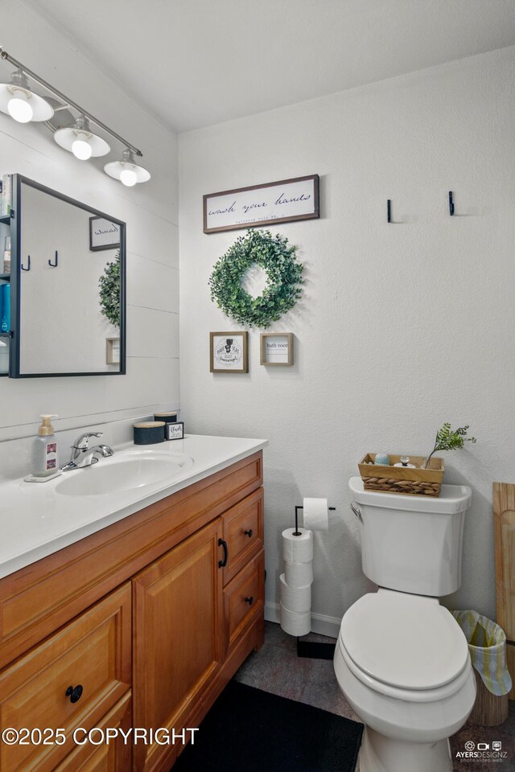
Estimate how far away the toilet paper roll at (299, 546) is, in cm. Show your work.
Edge pixels: (301, 529), (301, 563)
True span ≈ 15.1 cm
Span in pixels = 563 − 529 = 34 px
Focal length ≈ 420 px
Distance from the camera = focal length × true span / span in pixels = 420 × 15.1 / 34 = 186.5 cm
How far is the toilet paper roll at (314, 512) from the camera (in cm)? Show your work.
Edge pixels: (315, 497), (315, 530)
True span ≈ 14.3 cm
Span in pixels = 530 − 497 = 33 px
Distance from the camera = focal length × true span / span in pixels = 420 × 14.3 / 33 = 182.0 cm
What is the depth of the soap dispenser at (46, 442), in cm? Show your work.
Edge pixels: (44, 415), (44, 478)
True span ≈ 20.4 cm
Span in pixels = 478 − 415 = 63 px
Distance from the camera = focal length × true span / span in pixels = 420 × 20.4 / 63 = 136.0 cm
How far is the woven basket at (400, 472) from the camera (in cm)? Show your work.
Edge pixels: (359, 472), (443, 477)
True span ≈ 32.9 cm
Span in pixels = √((443 − 359)² + (477 − 472)²) = 84 px
Distance from the camera = focal length × true span / span in pixels = 420 × 32.9 / 84 = 164.5 cm
